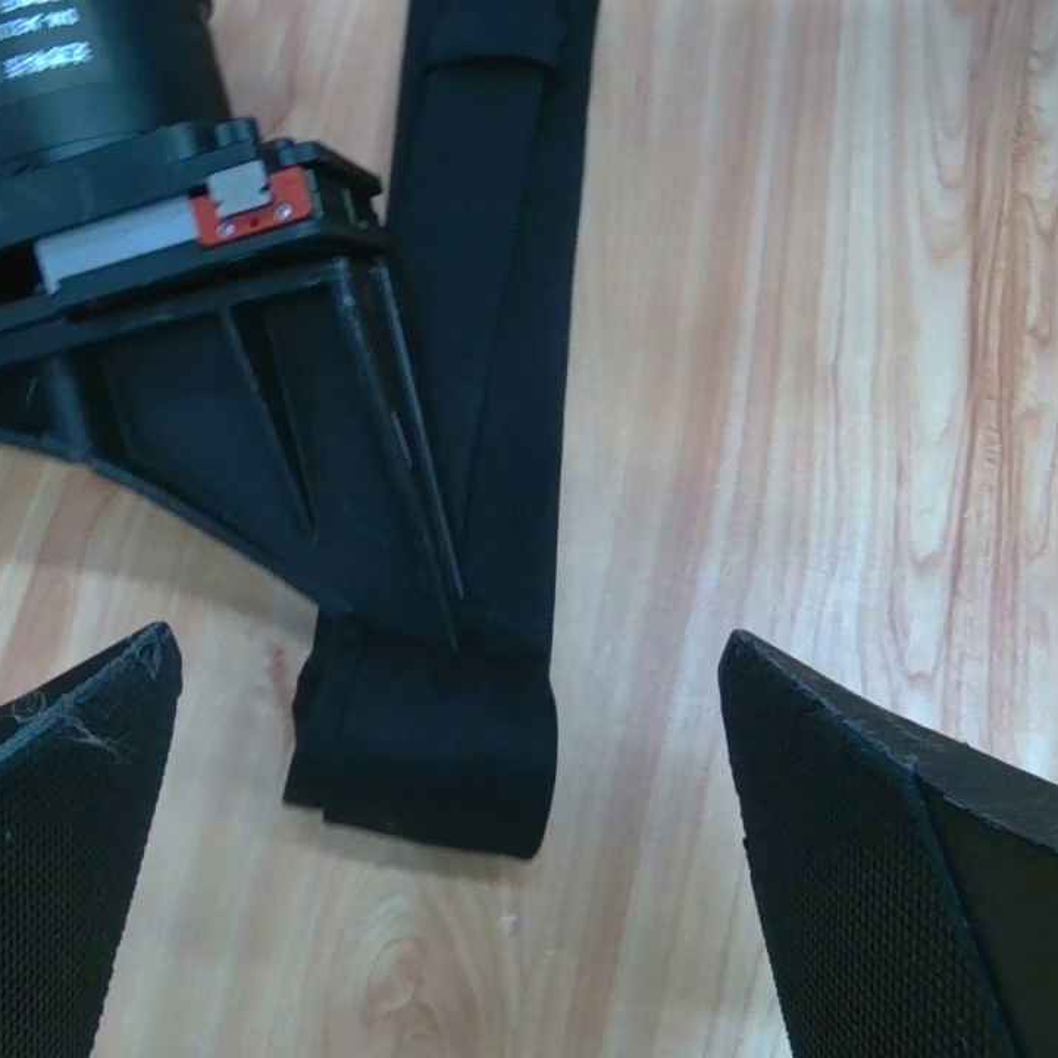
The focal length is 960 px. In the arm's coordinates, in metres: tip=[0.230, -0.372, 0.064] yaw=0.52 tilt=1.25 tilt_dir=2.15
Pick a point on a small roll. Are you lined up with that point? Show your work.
Small roll: pixel (425, 754)
Where the gripper would land if lowered straight down: (479, 705)
Offset right in the image ~ -0.010 m
Offset up in the image ~ -0.009 m
Image right, in the arm's axes = (cos(yaw), sin(yaw)) = (cos(0.52), sin(0.52)) = (0.868, 0.497)
Image up, in the arm's axes = (-sin(yaw), cos(yaw)) = (-0.497, 0.868)
Move = offset right * image right + offset up * image up = -0.010 * (0.868, 0.497) + (-0.009) * (-0.497, 0.868) = (-0.004, -0.013) m
Target = tip + move = (0.230, -0.372) + (-0.004, -0.013) = (0.226, -0.385) m
Distance to move = sqrt((-0.004)**2 + (-0.013)**2) = 0.014 m
Lined up (within 0.02 m)? 0.014 < 0.02, so yes
